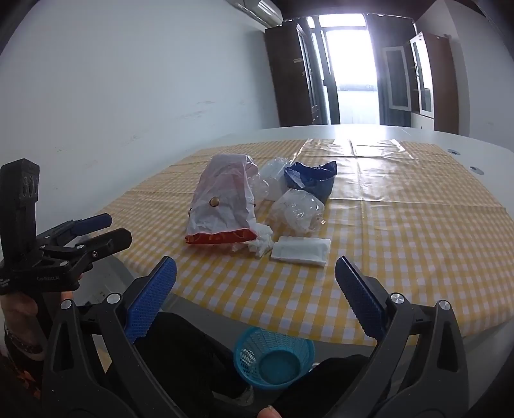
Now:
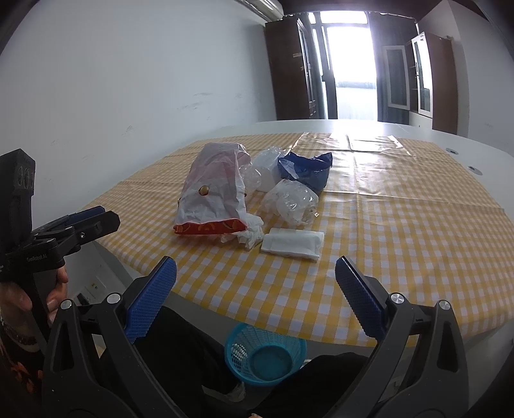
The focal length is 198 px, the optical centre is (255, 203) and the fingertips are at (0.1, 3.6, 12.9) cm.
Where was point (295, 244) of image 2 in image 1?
[303, 251]
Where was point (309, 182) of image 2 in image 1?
[315, 191]
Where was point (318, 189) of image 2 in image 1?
[324, 197]
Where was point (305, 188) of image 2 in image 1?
[312, 197]
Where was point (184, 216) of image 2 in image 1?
[196, 226]
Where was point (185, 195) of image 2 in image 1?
[195, 206]
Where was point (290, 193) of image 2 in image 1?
[298, 202]
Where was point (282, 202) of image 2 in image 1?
[290, 211]
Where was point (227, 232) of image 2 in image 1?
[237, 241]
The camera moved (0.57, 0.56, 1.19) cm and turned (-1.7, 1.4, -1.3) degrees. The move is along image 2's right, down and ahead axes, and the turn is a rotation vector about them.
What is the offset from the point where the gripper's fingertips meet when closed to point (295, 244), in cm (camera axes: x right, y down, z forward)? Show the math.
Match in image 1: (303, 251)
Lens distortion: small
Corrected for the turn = (303, 251) rotated by (1.7, -1.4, 1.3) degrees = (297, 246)
Parallax in x = 297 - 295 = 2 px, too small to triangulate
Depth ≈ 23.5 cm
Right of the camera ≈ 4.9 cm
Down from the camera ≈ 5.0 cm
Offset = (right, down, depth) - fingertips = (4.9, 5.0, 23.5) - (0.1, 3.6, 12.9) = (4.8, 1.4, 10.6) cm
Would closing now pinch that exact spot? no
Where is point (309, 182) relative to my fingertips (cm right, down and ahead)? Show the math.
Match in image 1: (315, 191)
Lens distortion: small
Corrected for the turn = (315, 191) rotated by (1.7, -1.4, 1.3) degrees = (310, 187)
Parallax in y = 187 - 182 = 5 px, too small to triangulate
Depth ≈ 31.3 cm
Right of the camera ≈ 8.8 cm
Down from the camera ≈ -3.4 cm
Offset = (right, down, depth) - fingertips = (8.8, -3.4, 31.3) - (0.1, 3.6, 12.9) = (8.7, -7.0, 18.4) cm
Would closing now pinch that exact spot? no
